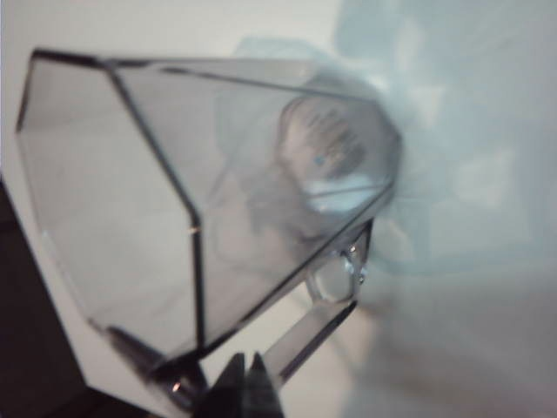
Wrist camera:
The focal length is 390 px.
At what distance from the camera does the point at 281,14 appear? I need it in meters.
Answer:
0.162 meters or so.
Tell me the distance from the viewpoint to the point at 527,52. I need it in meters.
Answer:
It's 0.113 meters away.
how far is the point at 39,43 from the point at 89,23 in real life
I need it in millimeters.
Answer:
It comes to 85 millimeters.
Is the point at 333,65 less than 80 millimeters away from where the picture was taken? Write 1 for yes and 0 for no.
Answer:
0
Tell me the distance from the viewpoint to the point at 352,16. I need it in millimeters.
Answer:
I'd estimate 143 millimeters.
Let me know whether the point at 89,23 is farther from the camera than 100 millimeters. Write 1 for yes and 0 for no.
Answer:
1
